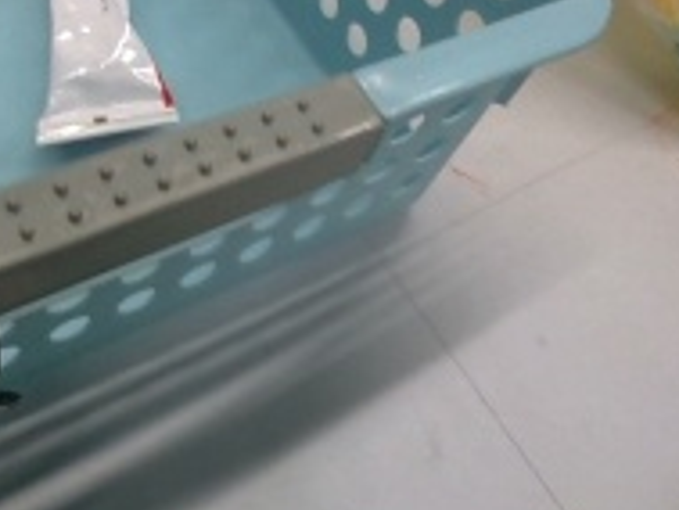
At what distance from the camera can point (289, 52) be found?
0.235 metres

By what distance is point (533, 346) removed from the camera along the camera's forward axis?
0.685 feet

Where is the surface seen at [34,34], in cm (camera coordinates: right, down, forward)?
(-8.4, -6.1, 21.5)

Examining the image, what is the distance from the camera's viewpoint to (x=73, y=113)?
0.629 ft

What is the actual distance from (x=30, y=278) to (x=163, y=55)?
0.442ft

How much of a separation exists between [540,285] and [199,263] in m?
0.102

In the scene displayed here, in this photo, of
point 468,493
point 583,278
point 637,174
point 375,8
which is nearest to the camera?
point 468,493

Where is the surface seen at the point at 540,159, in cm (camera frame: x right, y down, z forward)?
(6.1, -2.9, 24.3)

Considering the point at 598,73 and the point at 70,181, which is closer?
the point at 70,181

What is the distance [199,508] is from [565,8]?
12.5 centimetres

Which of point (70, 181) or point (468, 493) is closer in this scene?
point (70, 181)

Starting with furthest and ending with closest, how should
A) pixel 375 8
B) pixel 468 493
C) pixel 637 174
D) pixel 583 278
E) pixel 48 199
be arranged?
1. pixel 637 174
2. pixel 583 278
3. pixel 375 8
4. pixel 468 493
5. pixel 48 199

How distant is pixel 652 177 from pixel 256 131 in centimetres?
17.6

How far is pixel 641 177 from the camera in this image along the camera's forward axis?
25.1 centimetres

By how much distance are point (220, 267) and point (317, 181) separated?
0.178 feet

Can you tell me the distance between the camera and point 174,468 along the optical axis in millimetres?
169

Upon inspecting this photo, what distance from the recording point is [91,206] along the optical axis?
4.08 inches

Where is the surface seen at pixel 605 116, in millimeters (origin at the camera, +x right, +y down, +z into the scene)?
(87, -45, 260)

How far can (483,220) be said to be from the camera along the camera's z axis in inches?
8.90

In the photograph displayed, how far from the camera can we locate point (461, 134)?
0.187m

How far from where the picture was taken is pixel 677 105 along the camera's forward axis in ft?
0.891

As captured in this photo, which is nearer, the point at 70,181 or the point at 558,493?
the point at 70,181

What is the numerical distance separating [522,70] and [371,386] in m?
0.086
